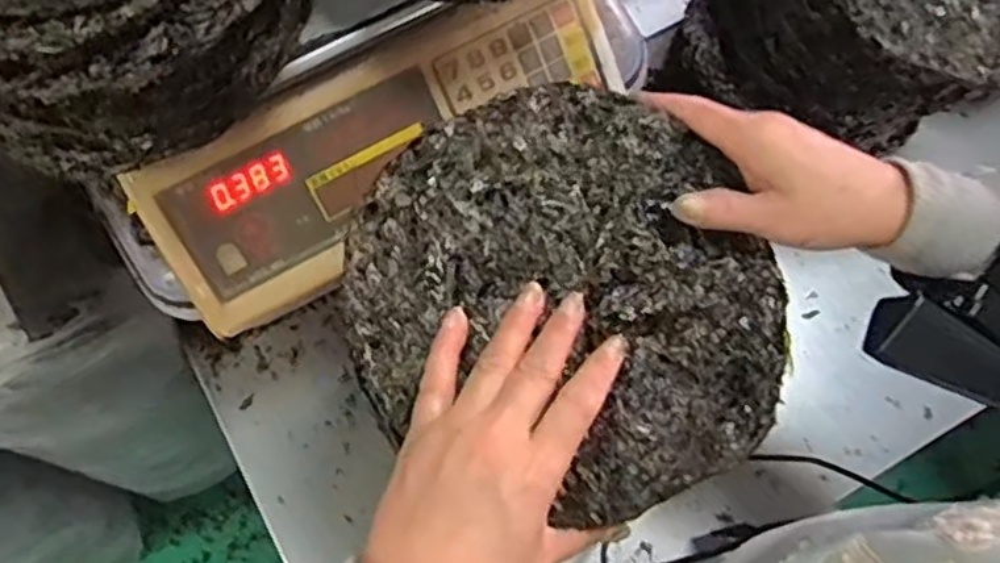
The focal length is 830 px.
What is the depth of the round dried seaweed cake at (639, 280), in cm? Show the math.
Opposite edges: (340, 304), (787, 304)
Actual size ≈ 20.0 cm
Apparent size = 787 - 340 = 447 px
Distance from the camera = focal length · actual size / apparent size = 830 · 20.0 / 447 = 37.1 cm
